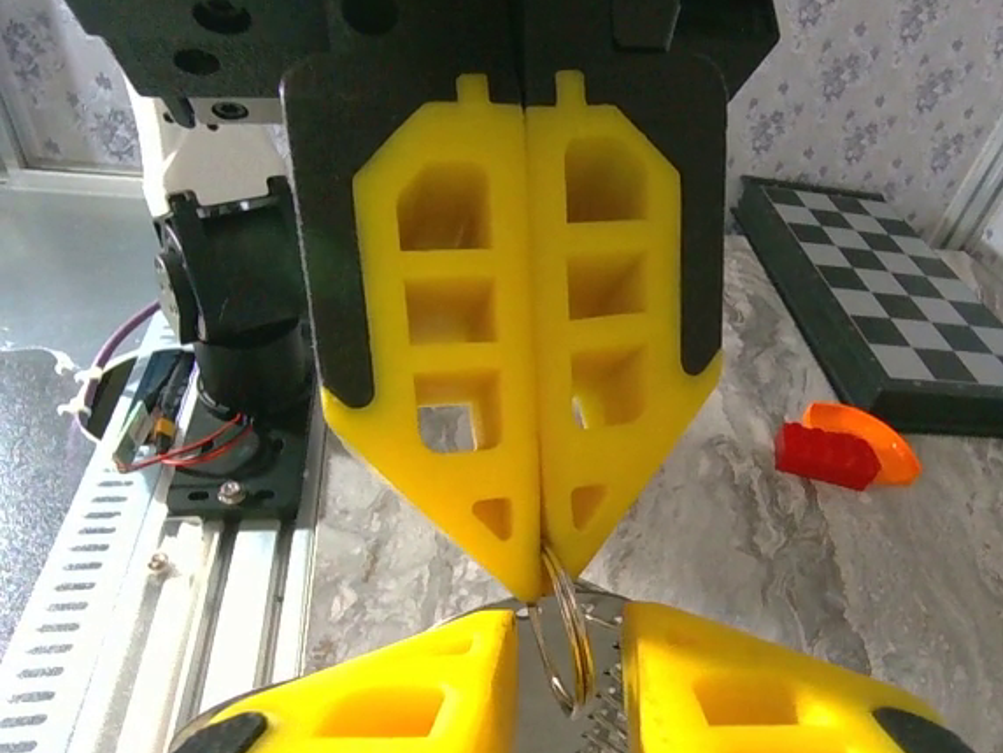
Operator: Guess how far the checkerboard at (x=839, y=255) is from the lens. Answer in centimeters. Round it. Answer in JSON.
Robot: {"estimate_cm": 66}
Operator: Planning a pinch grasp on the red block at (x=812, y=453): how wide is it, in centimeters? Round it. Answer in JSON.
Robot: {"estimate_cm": 4}
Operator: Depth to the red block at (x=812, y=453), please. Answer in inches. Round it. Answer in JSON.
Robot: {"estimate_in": 19}
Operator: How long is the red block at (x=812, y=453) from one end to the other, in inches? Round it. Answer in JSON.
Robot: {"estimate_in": 3}
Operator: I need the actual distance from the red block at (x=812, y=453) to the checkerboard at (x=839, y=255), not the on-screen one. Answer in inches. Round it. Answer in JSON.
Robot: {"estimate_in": 11}
